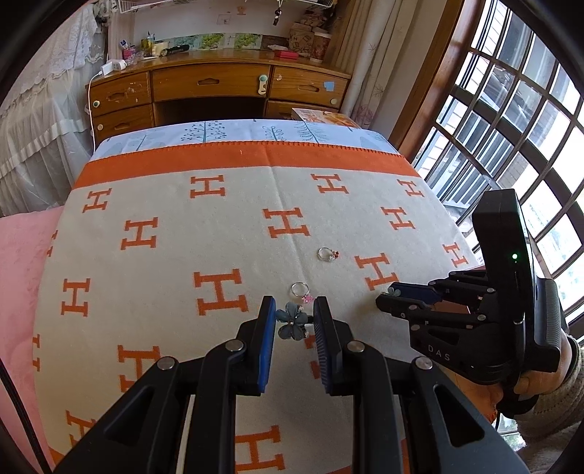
**For this image, determine the depth of the point at (150, 290). Report lengths in mm. Just the number.**
183

**How far away from the viewer does the point at (223, 344) sit (mm)? Just the number.**
77

**How far away does the point at (370, 368) sit from the point where this was shot (mm)? Just the number.**
64

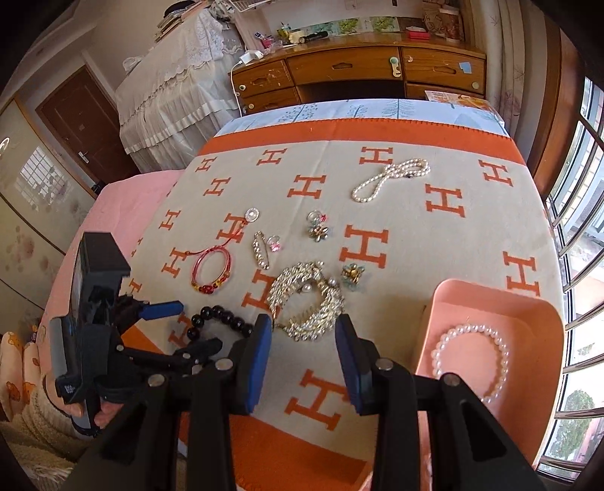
**For this image, determine the depth of the point at (344, 295). Report lengths in mm. Just the number.**
206

**How far away from the viewer does the point at (395, 248) sit (mm)? Just the number.**
212

**How far away does the point at (388, 384) sit from the point where this was shot (mm)? Just the number.**
67

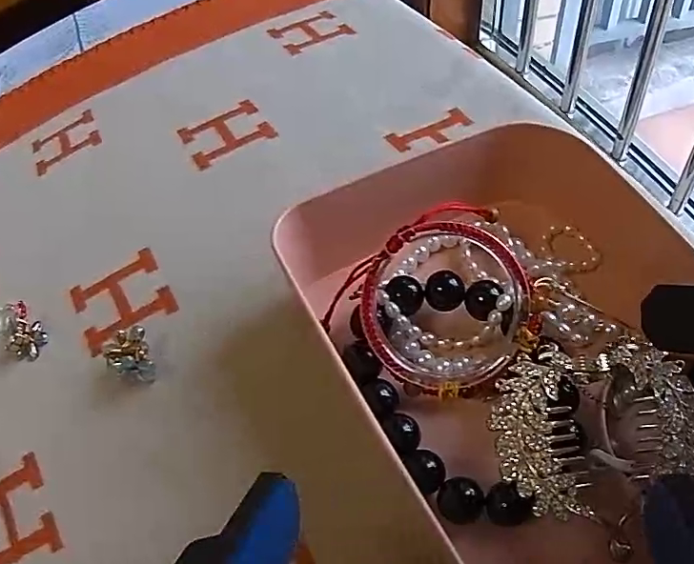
**For this image, determine the depth of the point at (82, 558). Report lengths in mm. Just the number.**
188

**How far away from the viewer does the point at (62, 378) sit (mm)? Just the number.**
235

**How far away does the point at (603, 338) sit from the point where this was shot (mm)? Just the number.**
206

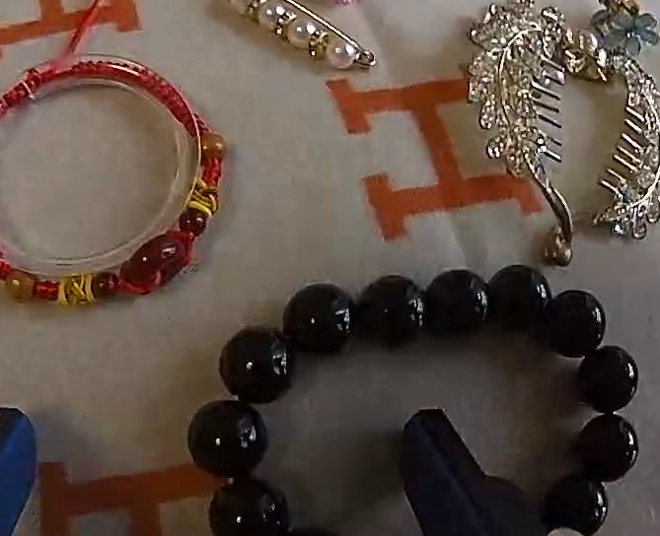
**For this image, determine the depth of the point at (239, 301). Report lengths in mm. Just the number.**
129

**How far away from the viewer does the point at (605, 280) sit (mm)? Just the number.**
147

**How far away does the point at (119, 415) sit from the point where this was shot (mm)? Just the number.**
117

